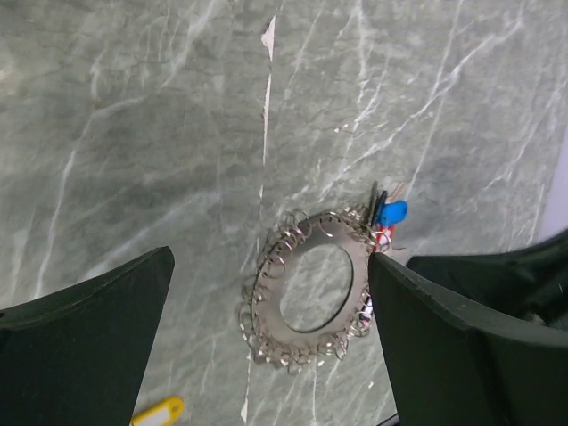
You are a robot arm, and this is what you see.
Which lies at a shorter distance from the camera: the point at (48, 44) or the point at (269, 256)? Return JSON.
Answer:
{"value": "point at (48, 44)"}
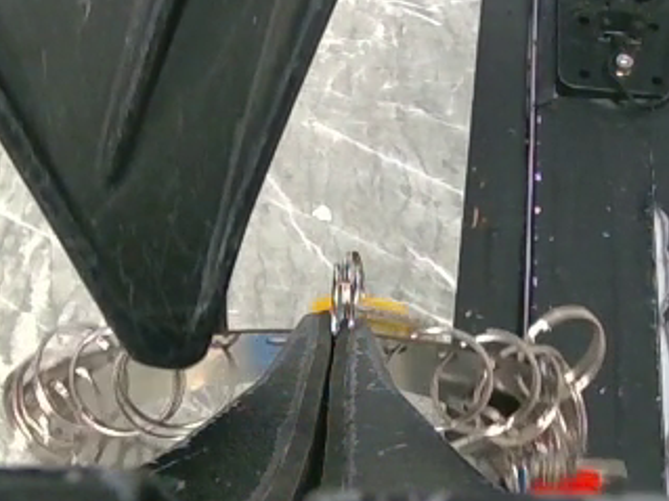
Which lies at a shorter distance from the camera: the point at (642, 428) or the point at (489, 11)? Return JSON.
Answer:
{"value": "point at (642, 428)"}
